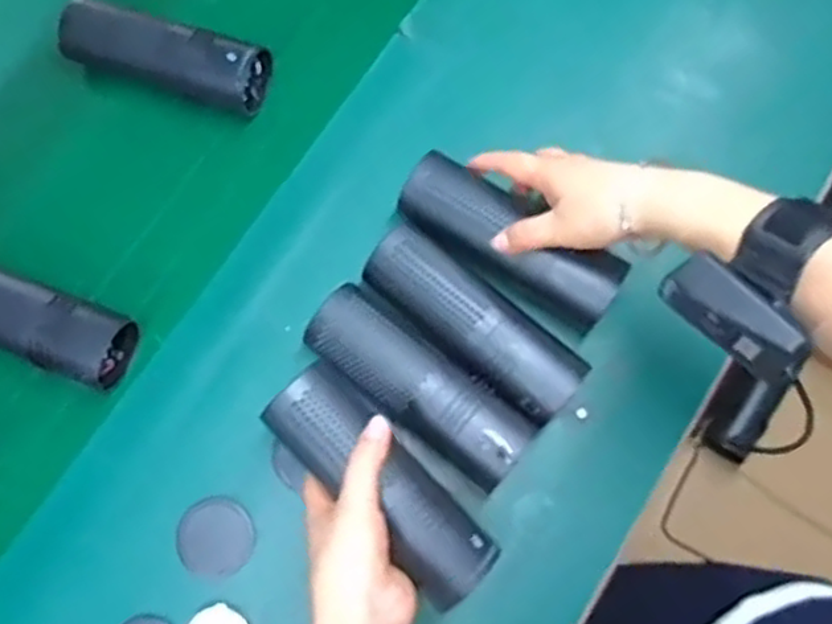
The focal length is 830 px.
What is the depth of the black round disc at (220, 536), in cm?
55.7
